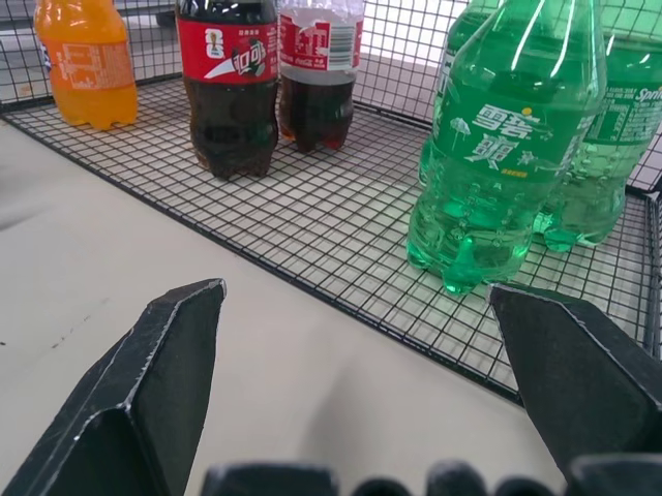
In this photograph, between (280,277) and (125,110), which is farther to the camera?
(125,110)

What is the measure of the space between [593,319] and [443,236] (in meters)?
0.134

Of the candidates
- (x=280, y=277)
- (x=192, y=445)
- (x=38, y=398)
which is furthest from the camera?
(x=280, y=277)

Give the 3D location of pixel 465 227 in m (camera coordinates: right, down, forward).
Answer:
(0.067, -0.010, 0.196)

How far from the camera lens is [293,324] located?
0.189m

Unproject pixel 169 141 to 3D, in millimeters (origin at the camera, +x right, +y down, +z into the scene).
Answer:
(-131, -90, 339)

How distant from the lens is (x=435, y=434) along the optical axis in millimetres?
154

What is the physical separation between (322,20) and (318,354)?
0.235m

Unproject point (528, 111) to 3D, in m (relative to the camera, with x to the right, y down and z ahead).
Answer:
(0.078, -0.053, 0.156)

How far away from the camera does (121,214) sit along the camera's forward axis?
0.813 ft

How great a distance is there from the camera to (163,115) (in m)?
0.382

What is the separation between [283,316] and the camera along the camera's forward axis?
0.633 ft

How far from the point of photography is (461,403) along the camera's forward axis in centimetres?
16.5

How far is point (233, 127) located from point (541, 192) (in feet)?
0.611

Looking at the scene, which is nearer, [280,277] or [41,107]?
[280,277]

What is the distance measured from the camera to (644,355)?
0.212 feet

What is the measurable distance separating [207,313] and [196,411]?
0.021 m

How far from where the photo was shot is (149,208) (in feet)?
0.842

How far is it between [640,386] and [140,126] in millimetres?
384

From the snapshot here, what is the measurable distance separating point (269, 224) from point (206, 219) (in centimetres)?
3.9

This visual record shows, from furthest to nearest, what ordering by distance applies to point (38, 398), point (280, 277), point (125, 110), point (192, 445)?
point (125, 110), point (280, 277), point (38, 398), point (192, 445)

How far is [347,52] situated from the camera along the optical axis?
309 mm

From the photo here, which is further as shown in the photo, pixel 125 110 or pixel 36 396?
pixel 125 110
